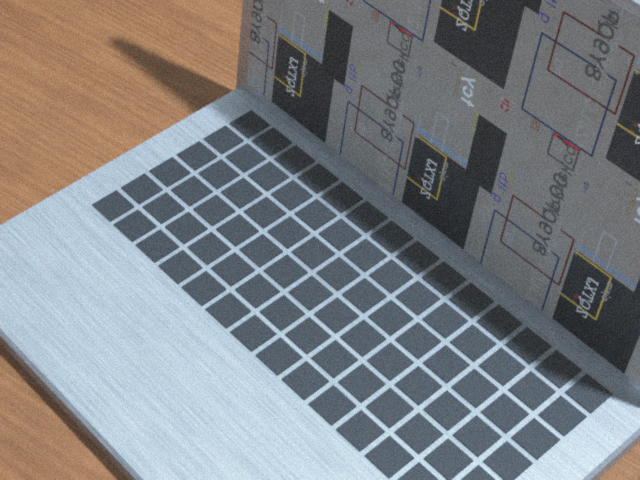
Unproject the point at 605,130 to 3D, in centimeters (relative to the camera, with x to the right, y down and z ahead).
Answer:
(12.3, -4.7, 56.8)

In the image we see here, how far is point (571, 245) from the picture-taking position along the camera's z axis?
0.613 m

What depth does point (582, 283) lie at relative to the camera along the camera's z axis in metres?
0.619

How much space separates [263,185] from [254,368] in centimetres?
12.1

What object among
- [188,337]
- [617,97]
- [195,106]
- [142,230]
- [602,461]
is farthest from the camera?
[195,106]

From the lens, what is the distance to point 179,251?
68.1cm

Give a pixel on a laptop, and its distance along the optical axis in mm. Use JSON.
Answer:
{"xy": [359, 255], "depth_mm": 680}

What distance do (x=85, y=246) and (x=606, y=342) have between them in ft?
0.875

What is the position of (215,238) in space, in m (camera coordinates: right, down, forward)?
(-0.054, -0.001, 0.686)

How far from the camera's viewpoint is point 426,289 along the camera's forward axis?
66.5 centimetres

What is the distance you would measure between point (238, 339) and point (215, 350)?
1.3 centimetres

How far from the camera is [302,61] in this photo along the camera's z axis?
708 mm

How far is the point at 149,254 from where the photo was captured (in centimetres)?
67.8

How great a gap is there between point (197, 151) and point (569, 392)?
245mm

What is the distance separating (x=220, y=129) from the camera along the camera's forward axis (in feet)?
2.429

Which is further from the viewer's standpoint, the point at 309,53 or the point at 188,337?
the point at 309,53

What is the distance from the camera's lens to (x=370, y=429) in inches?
23.98

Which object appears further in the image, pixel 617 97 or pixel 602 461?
pixel 602 461
